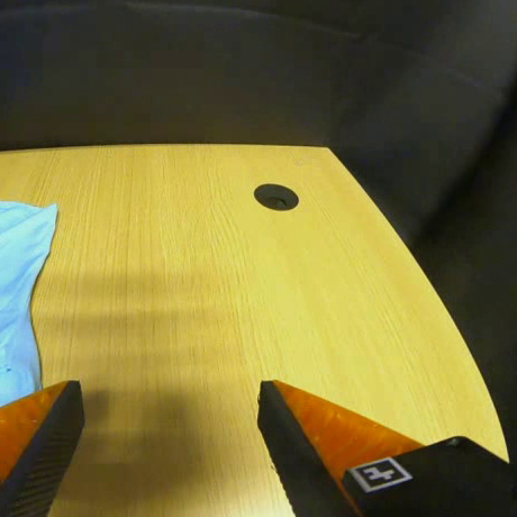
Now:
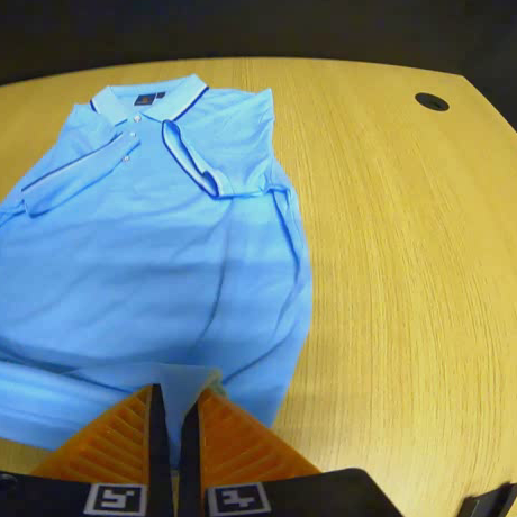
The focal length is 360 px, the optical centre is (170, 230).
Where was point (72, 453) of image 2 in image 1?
on the gripper
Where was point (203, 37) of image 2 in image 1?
[3, 124]
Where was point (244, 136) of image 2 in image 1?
[3, 281]
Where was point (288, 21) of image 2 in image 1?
[98, 100]
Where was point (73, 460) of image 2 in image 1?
on the gripper
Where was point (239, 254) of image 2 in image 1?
out of view
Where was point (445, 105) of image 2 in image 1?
[294, 199]
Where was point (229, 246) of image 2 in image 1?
out of view
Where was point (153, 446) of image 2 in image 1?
on the gripper
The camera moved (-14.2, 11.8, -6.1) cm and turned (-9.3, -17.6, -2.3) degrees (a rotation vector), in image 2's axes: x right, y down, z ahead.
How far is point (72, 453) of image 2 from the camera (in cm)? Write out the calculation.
Match in image 1: it moves with the camera, so can't triangulate
Depth: about 8.8 cm
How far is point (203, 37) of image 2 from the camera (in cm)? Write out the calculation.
Match in image 1: (3, 124)
Lens distortion: too large to triangulate
Depth: about 52.9 cm
